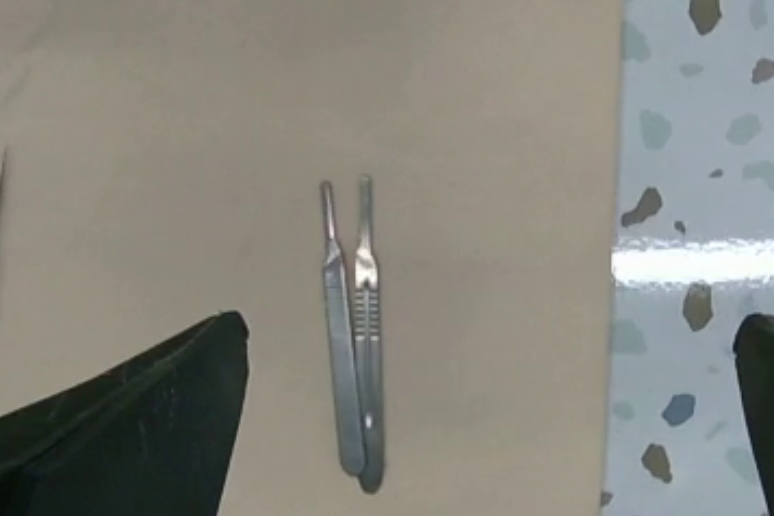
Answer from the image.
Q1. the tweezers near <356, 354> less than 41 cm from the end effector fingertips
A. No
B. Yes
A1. B. Yes

